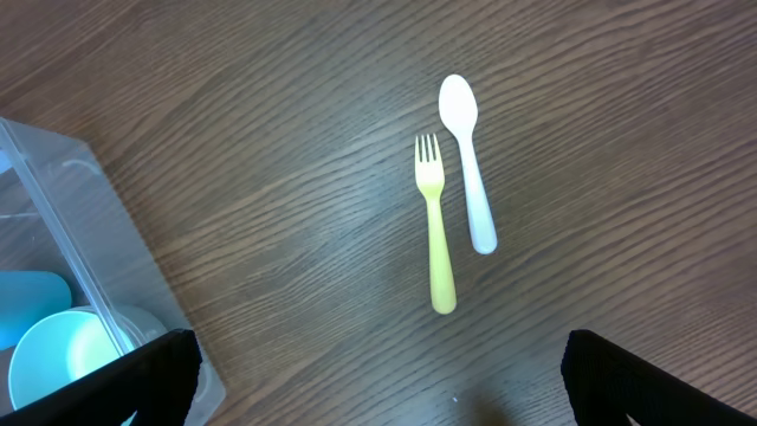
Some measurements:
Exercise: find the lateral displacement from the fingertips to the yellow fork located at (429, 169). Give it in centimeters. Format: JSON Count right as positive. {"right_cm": 4.8}
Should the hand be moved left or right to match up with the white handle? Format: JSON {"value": "right"}
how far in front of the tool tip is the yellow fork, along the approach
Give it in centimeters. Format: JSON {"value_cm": 25.9}
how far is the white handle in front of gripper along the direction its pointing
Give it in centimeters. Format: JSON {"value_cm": 23.9}
